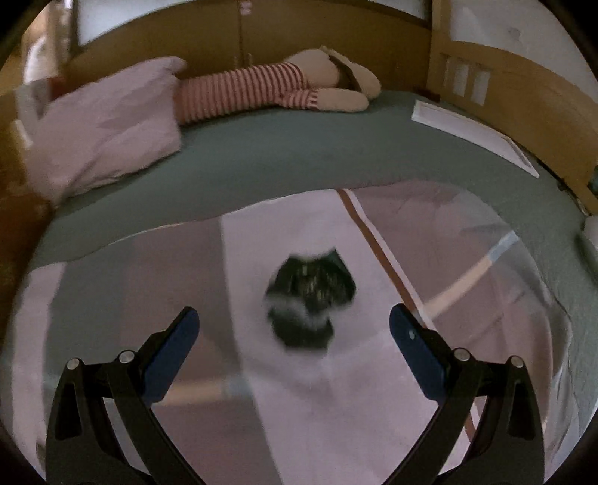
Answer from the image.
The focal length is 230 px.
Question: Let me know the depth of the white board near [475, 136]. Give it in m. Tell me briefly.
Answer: The z-distance from the camera to the white board near [475, 136] is 0.531m.

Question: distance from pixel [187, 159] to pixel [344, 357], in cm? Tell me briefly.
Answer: The real-world distance between pixel [187, 159] and pixel [344, 357] is approximately 41.0cm.

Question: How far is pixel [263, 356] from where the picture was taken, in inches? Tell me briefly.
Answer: Pixel [263, 356] is at a depth of 6.1in.

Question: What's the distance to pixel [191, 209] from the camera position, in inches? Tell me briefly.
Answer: Relative to the camera, pixel [191, 209] sits at a depth of 10.8in.

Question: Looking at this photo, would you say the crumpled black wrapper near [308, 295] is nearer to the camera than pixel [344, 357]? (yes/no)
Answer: yes

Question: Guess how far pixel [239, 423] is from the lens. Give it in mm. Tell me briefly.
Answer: The distance from the camera to pixel [239, 423] is 118mm.

